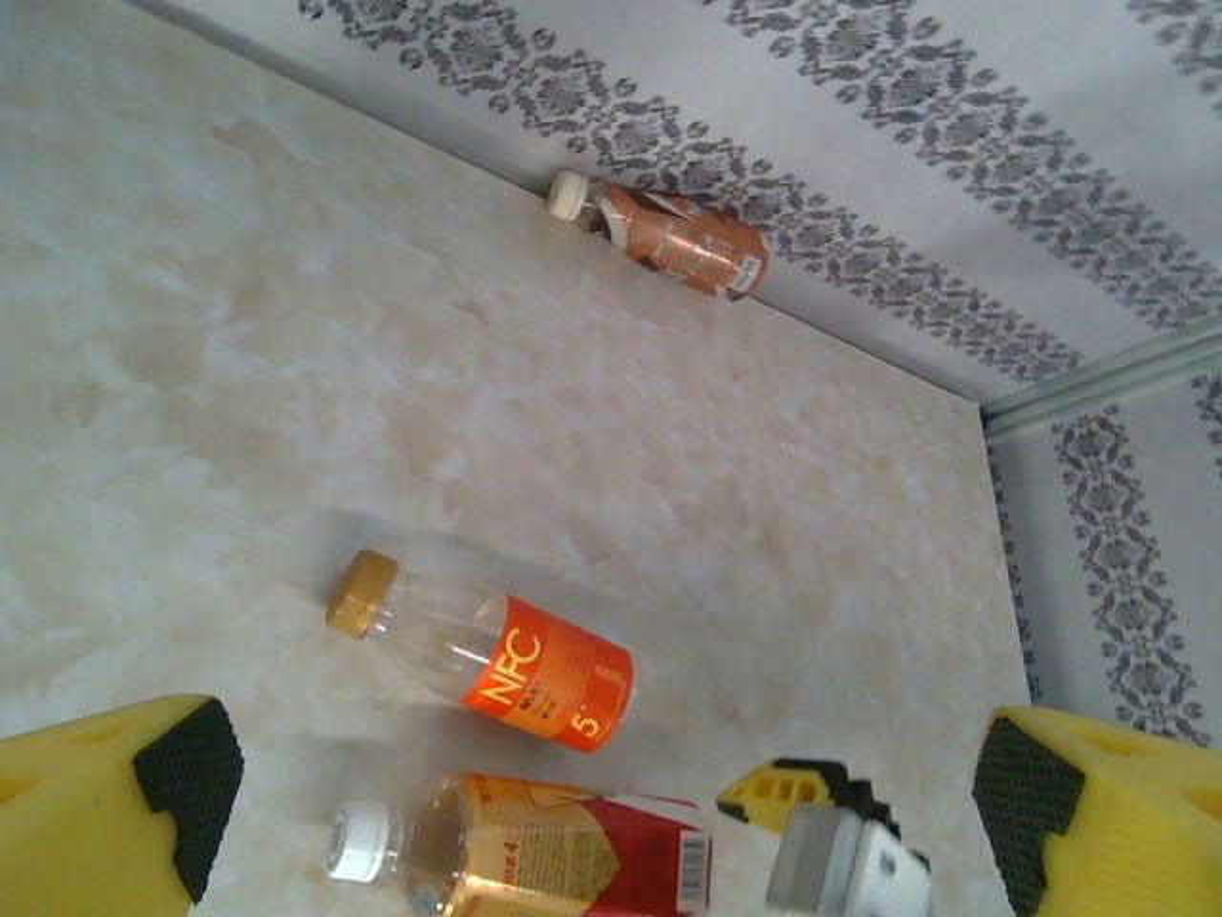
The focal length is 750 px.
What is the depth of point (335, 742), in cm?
35.3
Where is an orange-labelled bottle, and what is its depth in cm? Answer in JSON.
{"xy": [478, 644], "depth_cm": 35.5}
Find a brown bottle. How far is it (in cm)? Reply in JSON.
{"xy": [669, 234], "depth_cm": 53.1}
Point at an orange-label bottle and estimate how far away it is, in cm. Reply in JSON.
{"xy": [558, 682], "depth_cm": 36.2}
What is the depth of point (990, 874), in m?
0.590
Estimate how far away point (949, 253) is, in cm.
61.6
